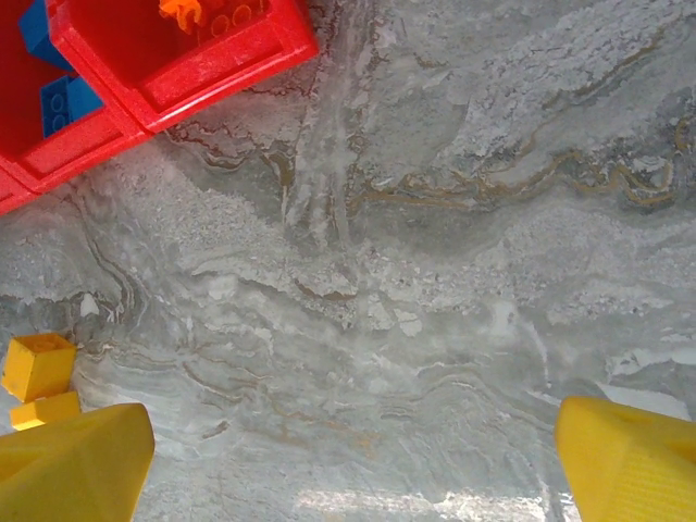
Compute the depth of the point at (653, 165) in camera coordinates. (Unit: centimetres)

Approximately 17.9 cm.

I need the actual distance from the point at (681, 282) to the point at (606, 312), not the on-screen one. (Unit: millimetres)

Approximately 30 mm.

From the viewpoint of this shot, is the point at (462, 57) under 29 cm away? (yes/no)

Yes.

